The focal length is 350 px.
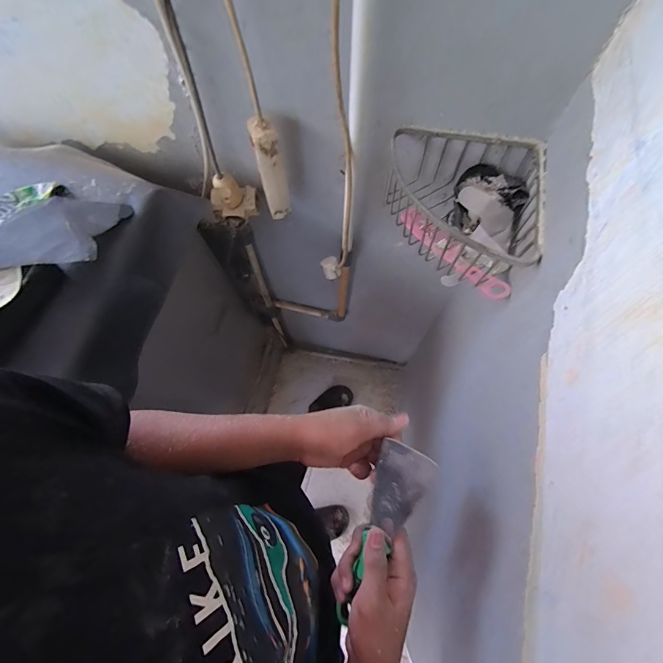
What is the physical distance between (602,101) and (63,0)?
0.635 metres

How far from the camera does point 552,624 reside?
0.851 ft

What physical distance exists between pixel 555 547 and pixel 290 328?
1.146 m

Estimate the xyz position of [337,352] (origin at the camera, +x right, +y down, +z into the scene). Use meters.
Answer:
(0.027, 0.088, 1.473)

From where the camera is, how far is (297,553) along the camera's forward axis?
0.365 metres

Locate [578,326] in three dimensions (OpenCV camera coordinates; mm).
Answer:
(218, -4, 313)

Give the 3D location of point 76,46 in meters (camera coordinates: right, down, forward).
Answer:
(-0.359, -0.401, 0.497)

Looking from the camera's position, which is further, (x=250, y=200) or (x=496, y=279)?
(x=250, y=200)

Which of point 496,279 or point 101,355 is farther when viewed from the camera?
point 101,355

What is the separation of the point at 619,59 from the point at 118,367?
735mm

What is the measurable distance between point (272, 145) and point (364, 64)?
0.532 feet

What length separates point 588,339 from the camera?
29.3 cm

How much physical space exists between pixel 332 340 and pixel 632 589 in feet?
3.897

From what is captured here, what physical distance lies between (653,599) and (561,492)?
10.1cm

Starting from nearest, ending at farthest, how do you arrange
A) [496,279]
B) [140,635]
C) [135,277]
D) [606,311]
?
[140,635]
[606,311]
[496,279]
[135,277]

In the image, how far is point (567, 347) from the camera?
0.321m

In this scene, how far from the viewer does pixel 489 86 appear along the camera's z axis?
1.472 ft

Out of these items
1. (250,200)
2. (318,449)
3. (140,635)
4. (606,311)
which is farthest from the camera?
(250,200)

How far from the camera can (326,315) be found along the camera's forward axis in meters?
1.155

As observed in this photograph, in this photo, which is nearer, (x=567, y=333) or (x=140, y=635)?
(x=140, y=635)

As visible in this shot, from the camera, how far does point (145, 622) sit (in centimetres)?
18.5

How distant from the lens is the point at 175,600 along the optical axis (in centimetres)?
20.4

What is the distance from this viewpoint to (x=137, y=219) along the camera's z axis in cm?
55.7
